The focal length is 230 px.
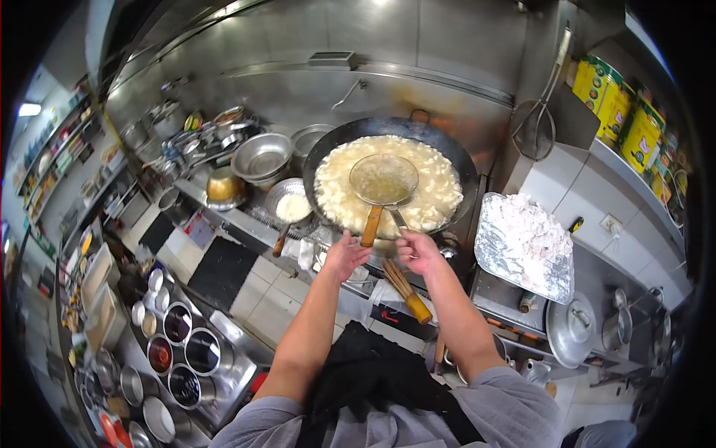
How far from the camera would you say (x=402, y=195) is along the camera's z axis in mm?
838

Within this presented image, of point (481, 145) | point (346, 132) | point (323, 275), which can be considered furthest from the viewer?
point (346, 132)

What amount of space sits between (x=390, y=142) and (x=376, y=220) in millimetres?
510

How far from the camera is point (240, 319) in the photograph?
1.58 metres

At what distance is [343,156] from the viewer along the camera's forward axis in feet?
3.18

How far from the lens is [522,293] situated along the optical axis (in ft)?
2.23

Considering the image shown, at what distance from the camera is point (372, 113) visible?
1323 mm

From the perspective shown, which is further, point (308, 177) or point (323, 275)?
point (308, 177)

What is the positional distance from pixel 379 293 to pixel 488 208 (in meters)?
0.51

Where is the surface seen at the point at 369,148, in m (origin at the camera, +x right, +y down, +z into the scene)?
(0.076, -0.352, 0.991)

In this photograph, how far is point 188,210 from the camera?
1.69 metres

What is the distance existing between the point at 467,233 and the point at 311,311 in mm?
854

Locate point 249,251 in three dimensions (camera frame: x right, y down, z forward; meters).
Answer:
(-0.913, 0.212, 1.858)

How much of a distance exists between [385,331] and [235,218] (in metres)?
1.17

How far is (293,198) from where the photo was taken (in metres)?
1.09

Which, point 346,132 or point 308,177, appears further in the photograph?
point 346,132

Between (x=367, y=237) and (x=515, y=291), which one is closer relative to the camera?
(x=367, y=237)

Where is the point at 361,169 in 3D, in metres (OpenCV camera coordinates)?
(0.036, -0.233, 0.915)

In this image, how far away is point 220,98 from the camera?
75.42 inches

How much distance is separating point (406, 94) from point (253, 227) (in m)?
1.06

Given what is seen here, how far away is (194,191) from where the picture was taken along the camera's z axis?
1.30m

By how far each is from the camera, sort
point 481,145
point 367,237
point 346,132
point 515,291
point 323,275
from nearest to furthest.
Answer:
1. point 323,275
2. point 367,237
3. point 515,291
4. point 481,145
5. point 346,132

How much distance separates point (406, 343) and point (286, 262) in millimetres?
941
